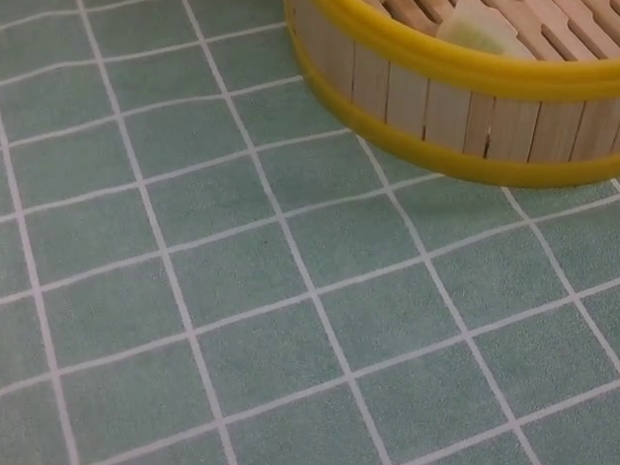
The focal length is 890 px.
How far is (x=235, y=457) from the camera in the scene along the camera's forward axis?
309 mm

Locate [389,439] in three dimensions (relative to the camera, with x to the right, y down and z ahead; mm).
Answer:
(28, 73, 311)

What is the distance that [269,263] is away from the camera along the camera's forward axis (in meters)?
0.359

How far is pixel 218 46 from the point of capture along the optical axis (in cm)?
44.1

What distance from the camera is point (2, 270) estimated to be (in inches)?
14.18

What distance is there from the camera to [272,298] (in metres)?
0.349

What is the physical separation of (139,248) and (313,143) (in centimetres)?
9.0

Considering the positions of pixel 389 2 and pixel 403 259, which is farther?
pixel 389 2

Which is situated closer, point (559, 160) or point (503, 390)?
point (503, 390)

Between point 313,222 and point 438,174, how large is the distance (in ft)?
0.200

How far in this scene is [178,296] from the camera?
0.351 metres

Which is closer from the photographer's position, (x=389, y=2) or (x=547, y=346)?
(x=547, y=346)

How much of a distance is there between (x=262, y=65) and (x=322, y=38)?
0.176 feet

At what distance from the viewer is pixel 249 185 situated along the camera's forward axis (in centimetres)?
38.5

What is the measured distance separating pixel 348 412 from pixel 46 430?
10.3 centimetres

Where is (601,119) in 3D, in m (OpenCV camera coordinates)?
(0.118, -0.046, 0.351)

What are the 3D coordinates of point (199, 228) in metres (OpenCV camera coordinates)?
(-0.045, -0.002, 0.371)

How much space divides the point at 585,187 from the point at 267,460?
0.183 metres

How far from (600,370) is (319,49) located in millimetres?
182

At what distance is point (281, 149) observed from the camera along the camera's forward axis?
15.68 inches

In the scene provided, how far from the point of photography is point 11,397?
32.6 cm

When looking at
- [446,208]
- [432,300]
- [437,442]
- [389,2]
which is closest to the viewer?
[437,442]

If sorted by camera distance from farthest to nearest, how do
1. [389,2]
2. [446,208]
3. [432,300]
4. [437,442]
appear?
[389,2] → [446,208] → [432,300] → [437,442]
